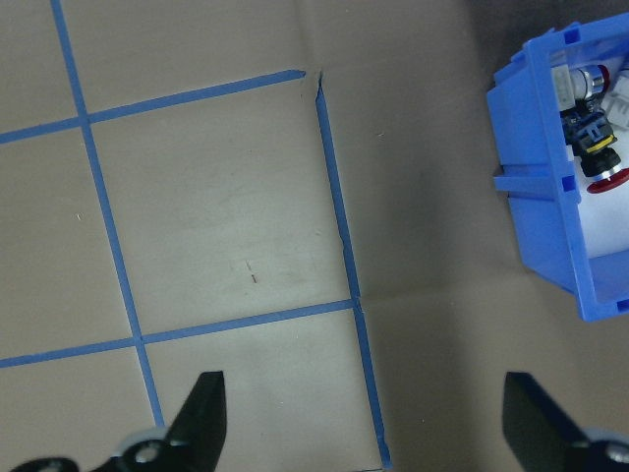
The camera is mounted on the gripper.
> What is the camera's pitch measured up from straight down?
9 degrees
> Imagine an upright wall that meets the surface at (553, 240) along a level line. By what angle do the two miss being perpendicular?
87 degrees
